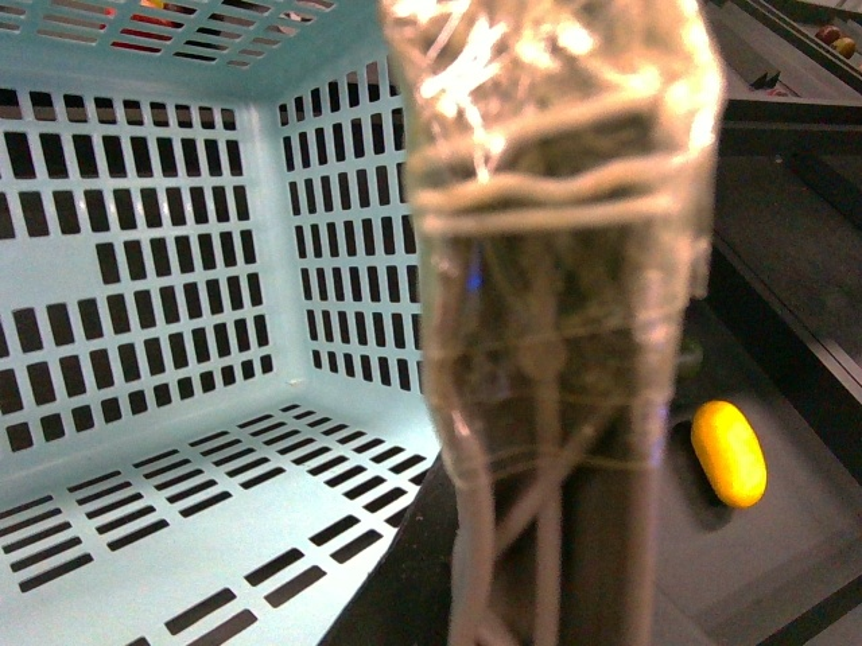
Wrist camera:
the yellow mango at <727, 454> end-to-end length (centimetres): 12.8
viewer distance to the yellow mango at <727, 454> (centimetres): 62.6
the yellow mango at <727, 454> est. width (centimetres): 7.3
